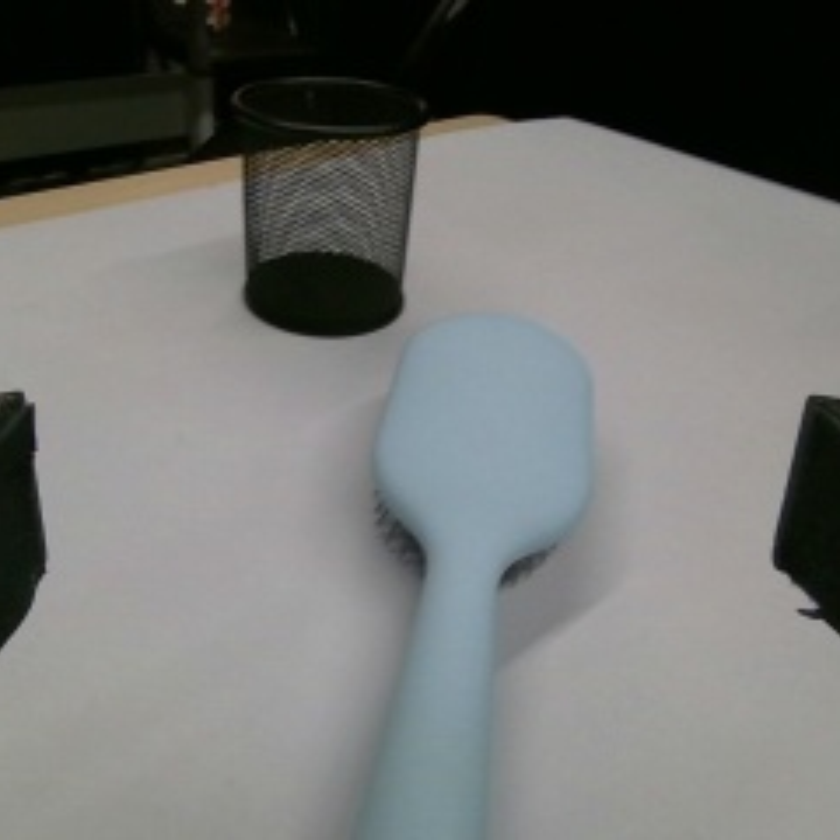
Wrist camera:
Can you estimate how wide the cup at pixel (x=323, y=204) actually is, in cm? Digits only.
8
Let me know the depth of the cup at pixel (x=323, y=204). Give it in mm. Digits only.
327
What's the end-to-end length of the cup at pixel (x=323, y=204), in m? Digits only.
0.13
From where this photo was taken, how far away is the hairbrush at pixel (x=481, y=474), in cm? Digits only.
23
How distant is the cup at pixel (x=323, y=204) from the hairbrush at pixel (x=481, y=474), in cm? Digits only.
15
